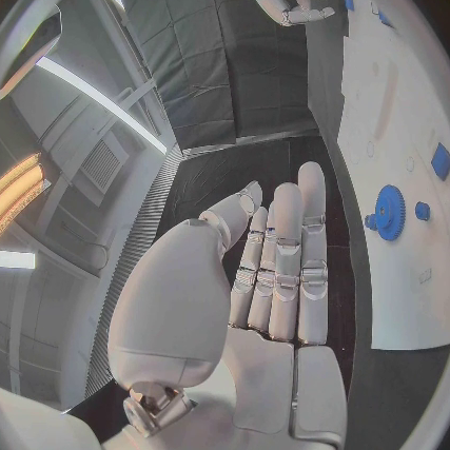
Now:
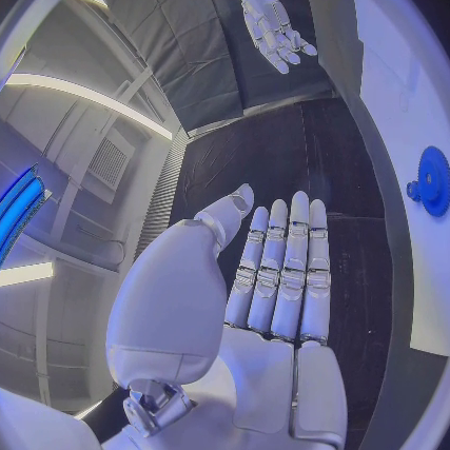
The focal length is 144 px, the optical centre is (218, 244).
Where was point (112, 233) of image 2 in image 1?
[96, 236]
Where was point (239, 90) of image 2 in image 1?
[234, 119]
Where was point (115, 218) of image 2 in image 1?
[101, 222]
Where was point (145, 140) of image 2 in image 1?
[140, 150]
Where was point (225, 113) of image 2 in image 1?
[219, 138]
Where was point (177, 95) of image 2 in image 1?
[177, 113]
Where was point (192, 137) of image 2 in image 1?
[186, 156]
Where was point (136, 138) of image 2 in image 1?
[131, 146]
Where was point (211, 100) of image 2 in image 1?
[207, 124]
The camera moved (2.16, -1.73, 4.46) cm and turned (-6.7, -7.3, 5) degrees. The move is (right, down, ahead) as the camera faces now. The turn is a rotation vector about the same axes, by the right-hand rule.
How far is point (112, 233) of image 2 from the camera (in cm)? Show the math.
In image 1: (96, 236)
Lens distortion: too large to triangulate
Depth ~ 152.4 cm
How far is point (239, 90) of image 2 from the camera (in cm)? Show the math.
In image 1: (234, 119)
Lens distortion: too large to triangulate
Depth ~ 86.3 cm
